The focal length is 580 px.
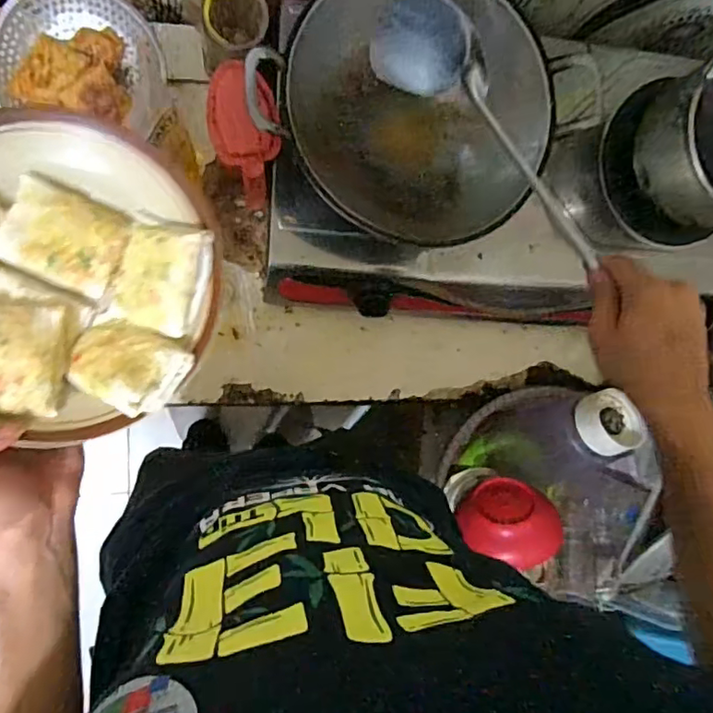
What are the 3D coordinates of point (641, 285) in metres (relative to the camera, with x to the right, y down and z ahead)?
(0.212, -0.053, 0.455)

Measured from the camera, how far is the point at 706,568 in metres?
0.425

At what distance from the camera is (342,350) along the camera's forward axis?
0.851 meters

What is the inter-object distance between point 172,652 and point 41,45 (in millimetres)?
707

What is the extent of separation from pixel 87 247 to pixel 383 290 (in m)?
0.448

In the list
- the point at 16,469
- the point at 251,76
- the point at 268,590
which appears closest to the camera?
the point at 268,590

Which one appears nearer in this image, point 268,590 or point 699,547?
point 268,590

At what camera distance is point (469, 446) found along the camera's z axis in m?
0.944

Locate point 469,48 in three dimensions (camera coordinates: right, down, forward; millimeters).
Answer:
(97, -270, 523)

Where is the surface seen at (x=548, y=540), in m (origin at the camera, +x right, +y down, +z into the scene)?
(0.263, 0.256, 0.824)

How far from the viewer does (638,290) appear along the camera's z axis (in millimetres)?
457

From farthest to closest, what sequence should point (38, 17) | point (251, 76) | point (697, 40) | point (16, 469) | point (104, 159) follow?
point (697, 40)
point (38, 17)
point (251, 76)
point (104, 159)
point (16, 469)

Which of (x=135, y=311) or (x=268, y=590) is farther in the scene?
(x=135, y=311)

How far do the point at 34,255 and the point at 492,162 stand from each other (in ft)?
1.771

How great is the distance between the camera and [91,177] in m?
0.374

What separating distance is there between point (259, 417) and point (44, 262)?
102.7 centimetres

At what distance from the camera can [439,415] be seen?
97.4 cm

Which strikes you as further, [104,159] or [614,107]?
[614,107]

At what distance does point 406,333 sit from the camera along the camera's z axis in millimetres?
871

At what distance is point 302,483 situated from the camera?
0.444 m

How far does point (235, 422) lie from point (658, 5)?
107.4 centimetres

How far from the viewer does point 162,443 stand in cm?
132.4

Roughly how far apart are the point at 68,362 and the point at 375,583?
0.235m
